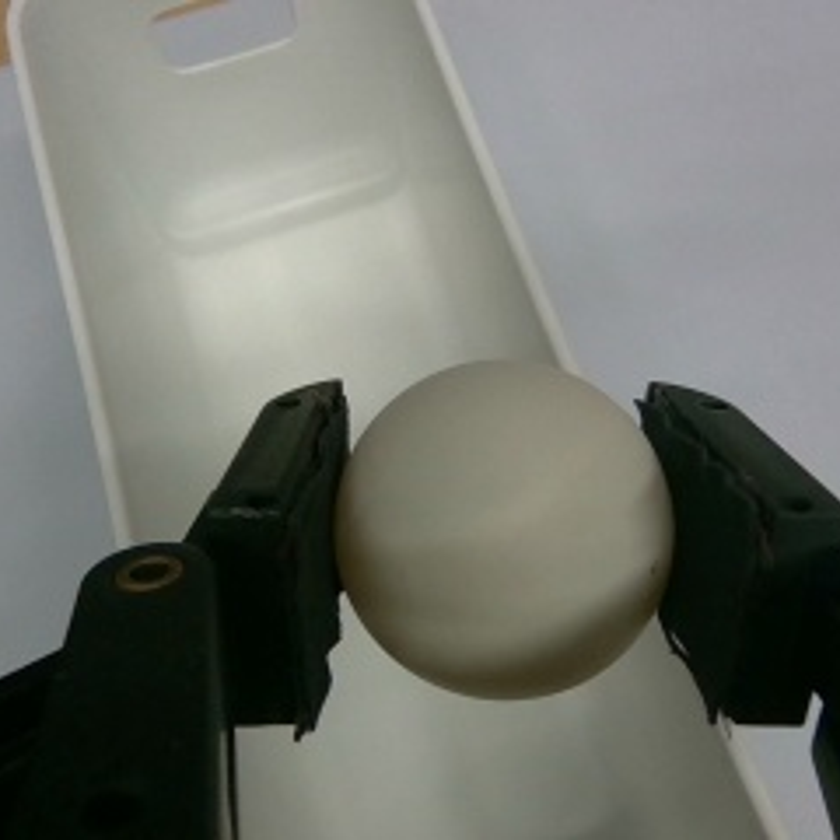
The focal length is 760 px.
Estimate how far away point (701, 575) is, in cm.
8.6
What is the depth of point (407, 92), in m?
0.226
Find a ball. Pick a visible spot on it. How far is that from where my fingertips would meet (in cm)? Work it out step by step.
Where the fingertips would meet: at (492, 464), depth: about 11.2 cm
Ball: at (502, 526), depth: about 8.7 cm
Ahead = object depth - fingertip depth = 8.7 - 11.2 = -2.5 cm
Right of the fingertips: about -0.1 cm
Down from the fingertips: about 0.6 cm
Distance = sqrt(ahead^2 + right^2 + down^2) = sqrt((-2.5)^2 + (-0.1)^2 + 0.6^2) = 2.6 cm
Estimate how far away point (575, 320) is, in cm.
25.0
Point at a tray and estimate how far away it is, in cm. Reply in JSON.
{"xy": [260, 229], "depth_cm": 26.5}
